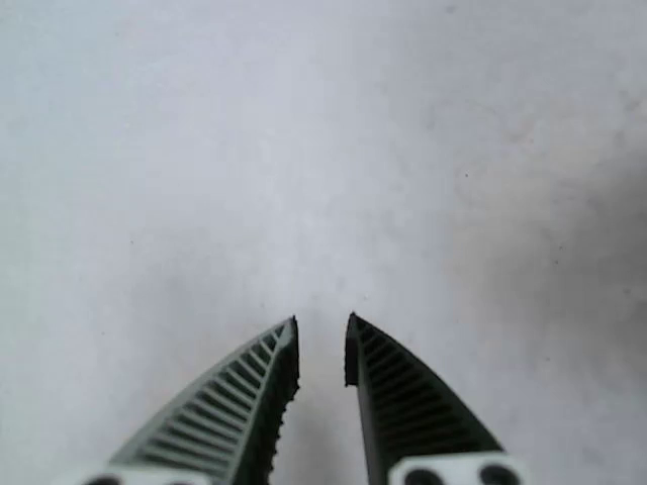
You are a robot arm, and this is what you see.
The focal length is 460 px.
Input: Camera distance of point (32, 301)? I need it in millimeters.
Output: 223
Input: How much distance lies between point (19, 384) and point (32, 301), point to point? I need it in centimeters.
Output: 3.8
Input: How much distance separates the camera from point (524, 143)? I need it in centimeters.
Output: 17.0
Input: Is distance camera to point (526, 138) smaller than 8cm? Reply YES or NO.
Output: NO.
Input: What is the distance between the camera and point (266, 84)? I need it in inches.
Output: 8.3
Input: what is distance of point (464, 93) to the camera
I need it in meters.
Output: 0.182
